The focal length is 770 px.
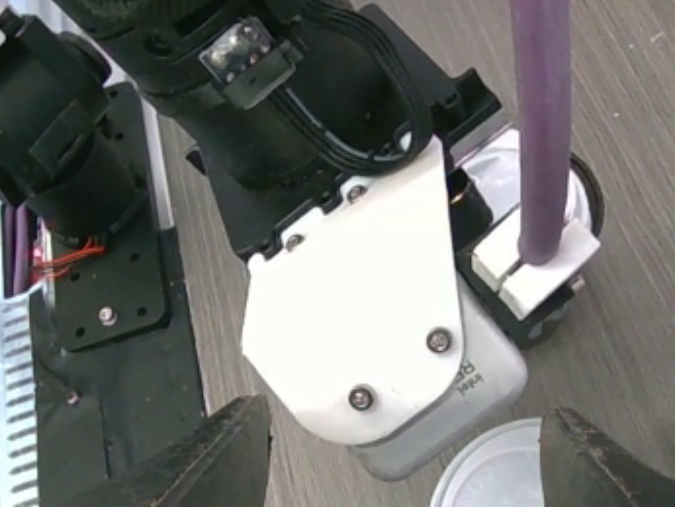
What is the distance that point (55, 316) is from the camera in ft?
1.61

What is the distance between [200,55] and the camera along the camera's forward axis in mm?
185

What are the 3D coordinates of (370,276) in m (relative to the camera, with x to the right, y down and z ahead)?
(0.007, 0.005, 0.168)

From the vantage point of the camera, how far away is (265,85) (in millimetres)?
188

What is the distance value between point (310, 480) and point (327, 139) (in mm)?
254

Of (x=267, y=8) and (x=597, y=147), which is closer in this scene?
(x=267, y=8)

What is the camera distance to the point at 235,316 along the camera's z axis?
0.47 m

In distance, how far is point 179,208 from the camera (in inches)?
20.43

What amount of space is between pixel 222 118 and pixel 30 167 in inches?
10.02

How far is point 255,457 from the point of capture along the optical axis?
13.8cm

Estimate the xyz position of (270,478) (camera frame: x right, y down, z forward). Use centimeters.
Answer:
(-3.6, 12.2, 41.1)

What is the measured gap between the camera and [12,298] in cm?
51.4

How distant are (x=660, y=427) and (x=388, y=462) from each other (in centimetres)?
26.5

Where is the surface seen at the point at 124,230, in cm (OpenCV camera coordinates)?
(-13.5, -1.4, 50.9)

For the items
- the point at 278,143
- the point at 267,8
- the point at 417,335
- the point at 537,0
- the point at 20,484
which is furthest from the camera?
the point at 20,484

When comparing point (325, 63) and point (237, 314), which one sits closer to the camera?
point (325, 63)

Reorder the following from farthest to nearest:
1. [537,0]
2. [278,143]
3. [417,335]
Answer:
[278,143] → [417,335] → [537,0]

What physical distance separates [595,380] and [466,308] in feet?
0.87

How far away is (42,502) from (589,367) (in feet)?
1.03

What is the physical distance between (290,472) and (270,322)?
25.5 centimetres

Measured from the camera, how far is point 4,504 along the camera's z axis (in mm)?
442

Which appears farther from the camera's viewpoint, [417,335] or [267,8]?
[267,8]

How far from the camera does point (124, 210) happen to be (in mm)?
503
